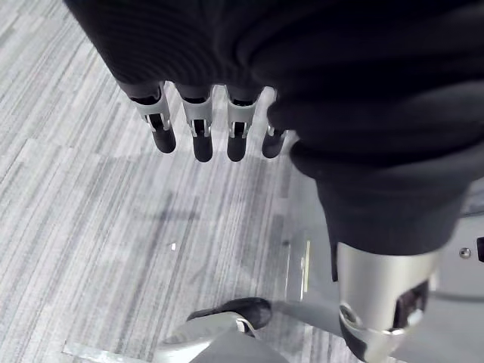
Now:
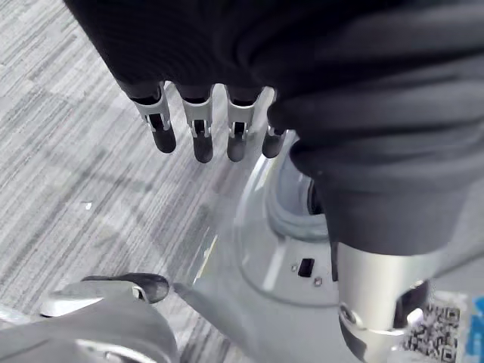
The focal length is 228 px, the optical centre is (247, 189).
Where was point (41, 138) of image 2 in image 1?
[119, 199]
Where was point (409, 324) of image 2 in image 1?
on the gripper
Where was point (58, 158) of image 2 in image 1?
[137, 211]
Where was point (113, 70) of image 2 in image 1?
on the gripper
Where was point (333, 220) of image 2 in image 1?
on the gripper
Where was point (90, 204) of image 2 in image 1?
[174, 244]
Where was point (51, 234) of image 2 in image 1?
[150, 281]
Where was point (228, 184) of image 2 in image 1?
[291, 188]
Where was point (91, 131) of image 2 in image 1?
[156, 179]
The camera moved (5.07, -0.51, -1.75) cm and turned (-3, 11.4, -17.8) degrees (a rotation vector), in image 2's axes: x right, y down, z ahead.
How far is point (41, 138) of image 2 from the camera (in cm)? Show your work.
Same point in image 1: (119, 199)
Lens distortion: small
Corrected for the turn = (119, 199) rotated by (3, -11.4, 17.8) degrees = (57, 134)
Shift in x = 57 - 41 = 16 px
Pixels from centre = 57 - 247 = -190 px
Depth = (focal length * move right - pixels from centre * move ahead) / shift = (228 * 5.07 - (-190) * (-1.75)) / 16 = (1155.96 - 332.5) / 16 = 823.46 / 16 = 51.5 cm
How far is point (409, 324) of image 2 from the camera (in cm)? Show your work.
Same point in image 1: it moves with the camera, so can't triangulate
Estimated depth ≈ 7.8 cm
